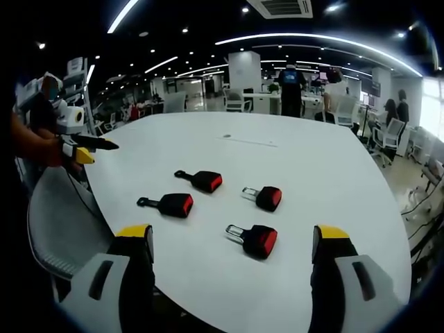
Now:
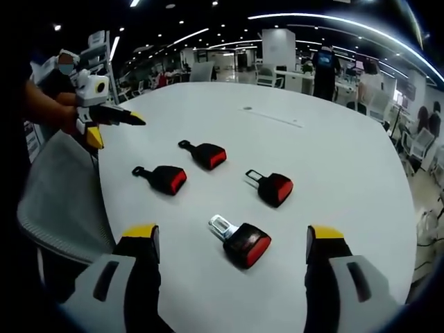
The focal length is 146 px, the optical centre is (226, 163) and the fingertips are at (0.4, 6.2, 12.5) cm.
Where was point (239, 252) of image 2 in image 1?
[258, 244]
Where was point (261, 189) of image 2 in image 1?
[258, 200]
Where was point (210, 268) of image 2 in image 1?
[234, 266]
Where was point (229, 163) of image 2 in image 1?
[224, 185]
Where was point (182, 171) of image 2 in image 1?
[189, 195]
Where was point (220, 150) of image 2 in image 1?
[217, 175]
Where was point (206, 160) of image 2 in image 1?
[206, 185]
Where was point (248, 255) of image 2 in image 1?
[265, 246]
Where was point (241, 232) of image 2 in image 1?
[254, 231]
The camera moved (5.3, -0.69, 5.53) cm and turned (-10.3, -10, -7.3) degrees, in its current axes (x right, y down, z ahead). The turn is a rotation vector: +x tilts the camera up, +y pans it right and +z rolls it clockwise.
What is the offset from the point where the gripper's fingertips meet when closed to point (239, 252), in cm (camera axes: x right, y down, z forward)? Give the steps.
Same point in image 1: (258, 244)
Lens distortion: significant, but it mostly cancels in the depth
Without the rotation = (258, 244) rotated by (10.3, 10, 7.3) degrees = (273, 220)
Parallax in x = 273 - 239 = 34 px
Pixels from centre = 273 - 226 = 47 px
Depth = (focal length · move right - pixels from centre · move ahead) / parallax = (146 · 5.3 - 47 · 5.53) / 34 = (773.8 - 259.91) / 34 = 513.89 / 34 = 15.1 cm
Right of the camera ≈ 1.7 cm
Down from the camera ≈ 10.6 cm
Offset = (right, down, depth) - fingertips = (1.7, 10.6, 15.1) - (0.4, 6.2, 12.5) = (1.3, 4.4, 2.6) cm
Between the fingers? no
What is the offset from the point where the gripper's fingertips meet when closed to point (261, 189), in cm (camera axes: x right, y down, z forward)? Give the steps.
Same point in image 1: (258, 200)
Lens distortion: small
Without the rotation = (258, 200) rotated by (10.3, 10, 7.3) degrees = (281, 180)
Parallax in x = 281 - 261 = 20 px
Pixels from centre = 281 - 226 = 55 px
Depth = (focal length · move right - pixels from centre · move ahead) / parallax = (146 · 5.3 - 55 · 5.53) / 20 = (773.8 - 304.15) / 20 = 469.65 / 20 = 23.5 cm
Right of the camera ≈ 6.0 cm
Down from the camera ≈ 4.4 cm
Offset = (right, down, depth) - fingertips = (6.0, 4.4, 23.5) - (0.4, 6.2, 12.5) = (5.6, -1.8, 11.0) cm
Between the fingers? no
